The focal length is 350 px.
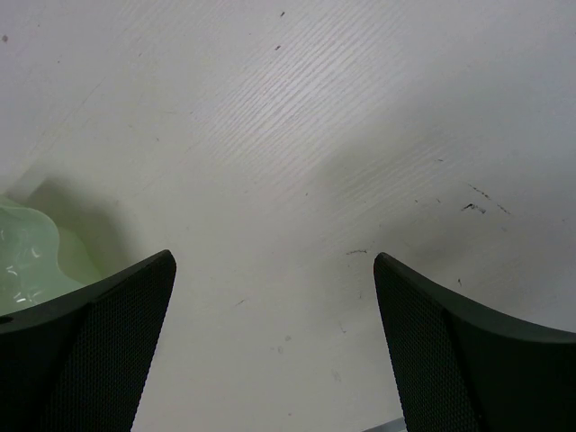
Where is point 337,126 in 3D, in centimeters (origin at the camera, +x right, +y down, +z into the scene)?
(3.5, -6.7, 25.0)

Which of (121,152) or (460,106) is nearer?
(460,106)

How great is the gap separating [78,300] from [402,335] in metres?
0.096

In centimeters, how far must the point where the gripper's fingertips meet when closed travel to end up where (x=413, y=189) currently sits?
14.0

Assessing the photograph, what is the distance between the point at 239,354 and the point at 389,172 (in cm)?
21.1

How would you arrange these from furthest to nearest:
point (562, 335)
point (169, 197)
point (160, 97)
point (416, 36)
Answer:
point (169, 197) > point (160, 97) > point (416, 36) > point (562, 335)

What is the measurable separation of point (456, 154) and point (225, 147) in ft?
0.554

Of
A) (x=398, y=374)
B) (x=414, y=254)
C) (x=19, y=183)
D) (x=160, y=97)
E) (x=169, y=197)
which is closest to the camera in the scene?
(x=398, y=374)

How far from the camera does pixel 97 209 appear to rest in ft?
1.095

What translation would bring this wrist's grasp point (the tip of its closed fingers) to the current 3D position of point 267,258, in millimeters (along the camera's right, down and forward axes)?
(-11, 14, 143)

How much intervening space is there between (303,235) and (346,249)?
0.114 feet

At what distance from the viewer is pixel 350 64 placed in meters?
0.238

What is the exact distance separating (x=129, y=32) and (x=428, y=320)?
0.307 meters

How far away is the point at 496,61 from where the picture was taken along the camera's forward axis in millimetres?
213

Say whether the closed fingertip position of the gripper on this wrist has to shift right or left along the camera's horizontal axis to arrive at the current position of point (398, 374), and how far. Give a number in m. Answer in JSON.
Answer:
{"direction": "right", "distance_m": 0.044}

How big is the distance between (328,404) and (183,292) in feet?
0.544

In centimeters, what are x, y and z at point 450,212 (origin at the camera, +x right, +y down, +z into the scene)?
(11.2, -0.6, 24.2)

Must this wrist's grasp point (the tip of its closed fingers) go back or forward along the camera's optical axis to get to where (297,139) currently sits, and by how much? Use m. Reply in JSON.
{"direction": "forward", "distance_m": 0.112}

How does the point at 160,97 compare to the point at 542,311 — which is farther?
the point at 160,97

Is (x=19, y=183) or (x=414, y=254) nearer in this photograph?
(x=414, y=254)

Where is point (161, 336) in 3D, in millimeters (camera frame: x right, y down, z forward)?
(-126, 114, 350)

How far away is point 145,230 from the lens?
0.323m

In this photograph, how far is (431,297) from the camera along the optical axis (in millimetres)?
96

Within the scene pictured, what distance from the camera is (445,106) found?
0.227 meters

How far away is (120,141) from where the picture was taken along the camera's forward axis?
12.11 inches

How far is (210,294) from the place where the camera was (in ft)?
1.048

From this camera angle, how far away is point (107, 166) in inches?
12.52
